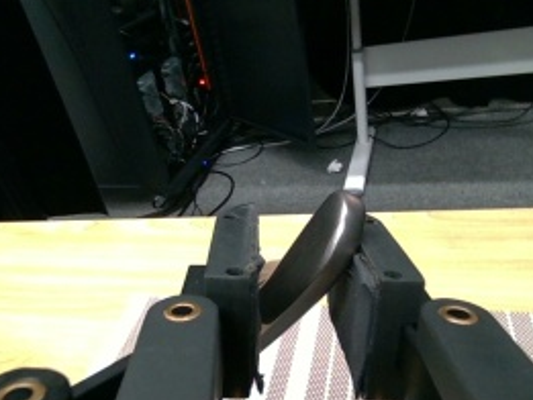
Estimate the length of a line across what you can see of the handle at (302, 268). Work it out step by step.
Actual size ≈ 1.2 cm
Edge pixels: (283, 255), (330, 288)
Size in pixels = √((330 - 283)² + (288 - 255)²) = 57 px
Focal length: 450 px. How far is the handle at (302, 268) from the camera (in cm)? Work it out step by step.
Distance from the camera = focal length · actual size / size in pixels = 450 · 1.2 / 57 = 9.5 cm
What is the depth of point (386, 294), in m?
0.076
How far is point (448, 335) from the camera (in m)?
0.066
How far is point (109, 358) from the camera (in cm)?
30.8
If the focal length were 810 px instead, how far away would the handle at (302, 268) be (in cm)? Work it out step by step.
Distance from the camera = focal length · actual size / size in pixels = 810 · 1.2 / 57 = 17.1 cm
